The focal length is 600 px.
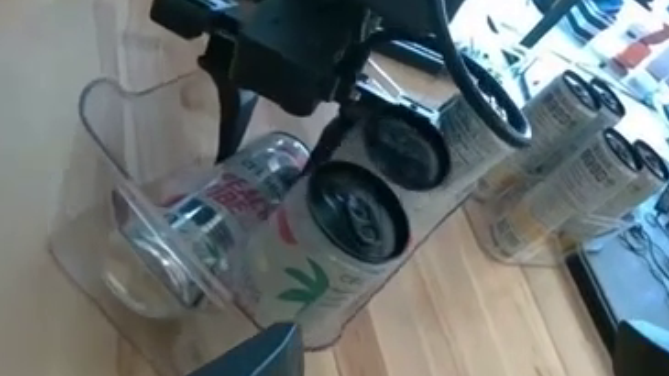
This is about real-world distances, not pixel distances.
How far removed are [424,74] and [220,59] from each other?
0.42 meters

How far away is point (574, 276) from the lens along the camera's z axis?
663mm

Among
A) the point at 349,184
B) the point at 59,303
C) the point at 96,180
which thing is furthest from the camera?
the point at 96,180

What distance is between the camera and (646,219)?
3299 mm

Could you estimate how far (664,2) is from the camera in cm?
450.8

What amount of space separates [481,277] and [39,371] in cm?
38.5

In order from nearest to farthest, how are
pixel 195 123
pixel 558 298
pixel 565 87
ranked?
pixel 195 123, pixel 565 87, pixel 558 298

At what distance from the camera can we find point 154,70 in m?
0.49

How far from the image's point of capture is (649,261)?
9.788 ft

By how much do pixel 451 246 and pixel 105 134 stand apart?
0.32 meters

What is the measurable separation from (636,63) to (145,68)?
5303 mm

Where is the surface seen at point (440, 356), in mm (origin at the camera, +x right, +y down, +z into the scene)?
(86, 136, 466)

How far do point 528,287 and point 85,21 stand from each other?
0.46m

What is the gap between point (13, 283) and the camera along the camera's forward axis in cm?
33.1

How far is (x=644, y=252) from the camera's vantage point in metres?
3.00

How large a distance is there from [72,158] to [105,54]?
0.11m

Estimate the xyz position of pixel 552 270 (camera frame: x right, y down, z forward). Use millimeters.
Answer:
(249, 93, 649)

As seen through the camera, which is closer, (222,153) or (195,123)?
(222,153)

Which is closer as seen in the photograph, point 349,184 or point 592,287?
point 349,184

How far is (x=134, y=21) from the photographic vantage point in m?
0.52

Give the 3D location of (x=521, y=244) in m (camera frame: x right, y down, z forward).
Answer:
(0.191, 0.058, 0.588)

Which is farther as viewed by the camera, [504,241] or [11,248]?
[504,241]

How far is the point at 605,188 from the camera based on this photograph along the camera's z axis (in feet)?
1.74
